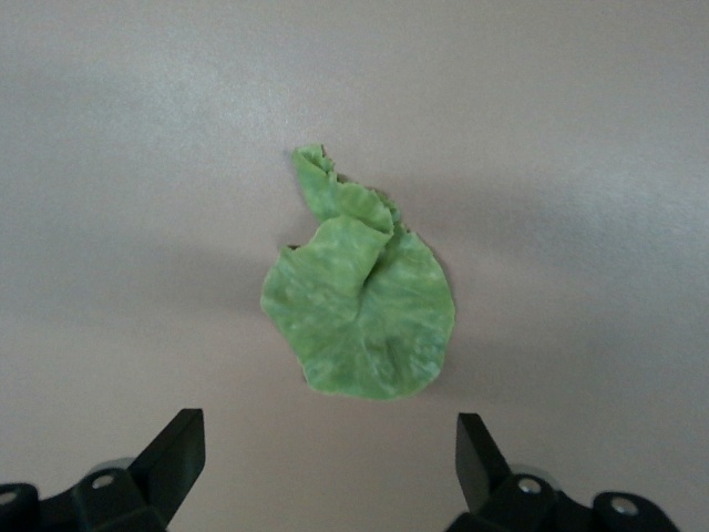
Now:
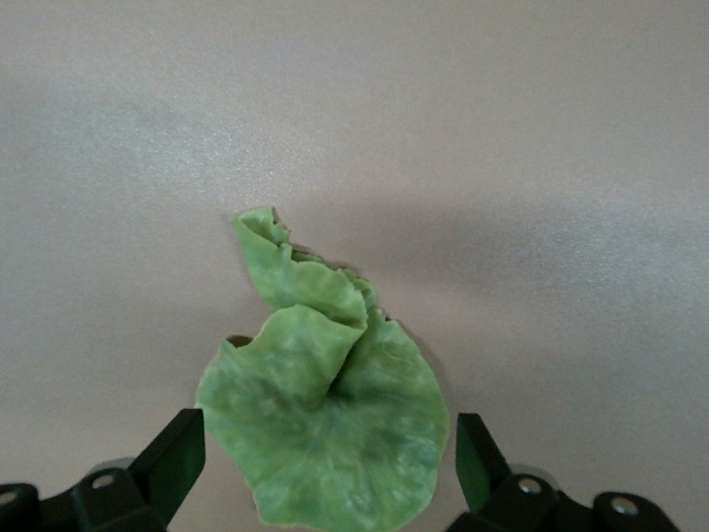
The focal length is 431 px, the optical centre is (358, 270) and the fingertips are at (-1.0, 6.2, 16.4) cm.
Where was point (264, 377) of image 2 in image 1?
[314, 273]
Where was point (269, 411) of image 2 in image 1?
[318, 302]
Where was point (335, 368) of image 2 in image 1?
[369, 265]
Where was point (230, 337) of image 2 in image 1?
[288, 245]
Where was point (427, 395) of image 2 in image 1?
[438, 290]
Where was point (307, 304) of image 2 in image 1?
[349, 215]
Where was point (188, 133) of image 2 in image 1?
[257, 86]
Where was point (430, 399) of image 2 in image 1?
[440, 294]
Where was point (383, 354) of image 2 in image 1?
[405, 257]
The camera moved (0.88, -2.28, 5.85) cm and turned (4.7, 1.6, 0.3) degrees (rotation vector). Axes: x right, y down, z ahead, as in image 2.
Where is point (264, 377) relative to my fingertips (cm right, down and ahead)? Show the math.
Same point in image 1: (314, 273)
Lens distortion: small
Corrected for the turn = (314, 273) rotated by (-4.7, -1.6, -0.3) degrees = (302, 309)
Shift in y = 309 - 377 = -68 px
Pixels from centre = 309 - 270 = 39 px
Depth = (focal length × move down - pixels from centre × move ahead) / shift = (431 × (-2.28) - 39 × 5.85) / (-68) = (-982.68 - 228.15) / (-68) = -1210.83 / (-68) = 17.8 cm
Right of the camera = (x - centre x) × depth / focal length = (264 - 358) × 17.8 / 431 = -3.9 cm
Down from the camera = (y - centre y) × depth / focal length = (377 - 270) × 17.8 / 431 = 4.4 cm
From the fingertips = (right, down, depth) - fingertips = (-3.9, 4.4, 17.8) - (-1.0, 6.2, 16.4) = (-2.9, -1.8, 1.4) cm
Between the fingers? no
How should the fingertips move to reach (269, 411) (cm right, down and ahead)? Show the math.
Same point in image 1: (318, 302)
Lens distortion: small
Corrected for the turn = (318, 302) rotated by (-4.7, -1.6, -0.3) degrees = (306, 338)
Shift in y = 338 - 411 = -73 px
Pixels from centre = 338 - 270 = 68 px
Depth = (focal length × move down - pixels from centre × move ahead) / shift = (431 × (-2.28) - 68 × 5.85) / (-73) = (-982.68 - 397.8) / (-73) = -1380.48 / (-73) = 18.9 cm
Right of the camera = (x - centre x) × depth / focal length = (269 - 358) × 18.9 / 431 = -3.9 cm
Down from the camera = (y - centre y) × depth / focal length = (411 - 270) × 18.9 / 431 = 6.2 cm
From the fingertips = (right, down, depth) - fingertips = (-3.9, 6.2, 18.9) - (-1.0, 6.2, 16.4) = (-2.9, 0.0, 2.5) cm
Between the fingers? no
